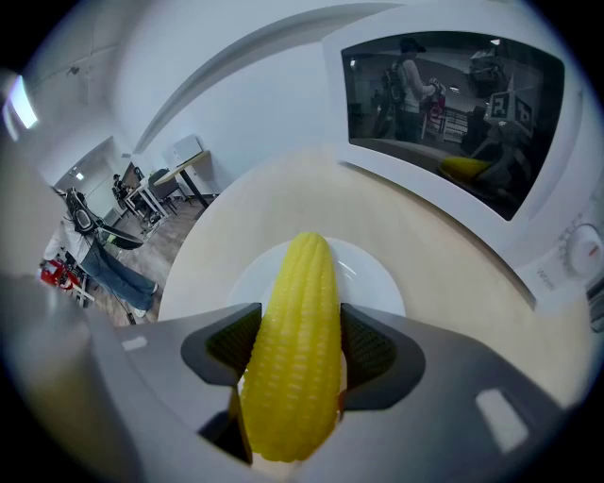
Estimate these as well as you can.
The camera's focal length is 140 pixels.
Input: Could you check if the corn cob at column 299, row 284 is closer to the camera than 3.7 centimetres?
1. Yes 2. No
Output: 2.
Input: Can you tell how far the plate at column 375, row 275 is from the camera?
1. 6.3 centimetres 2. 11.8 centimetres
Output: 2.
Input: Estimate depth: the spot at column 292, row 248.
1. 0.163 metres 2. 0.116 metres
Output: 2.
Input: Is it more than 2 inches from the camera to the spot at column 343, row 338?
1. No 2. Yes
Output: 2.
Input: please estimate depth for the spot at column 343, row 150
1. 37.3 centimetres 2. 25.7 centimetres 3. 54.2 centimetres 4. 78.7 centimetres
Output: 2.
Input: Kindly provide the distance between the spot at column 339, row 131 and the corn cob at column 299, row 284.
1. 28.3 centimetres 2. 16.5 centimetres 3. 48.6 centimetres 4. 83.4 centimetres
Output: 1.
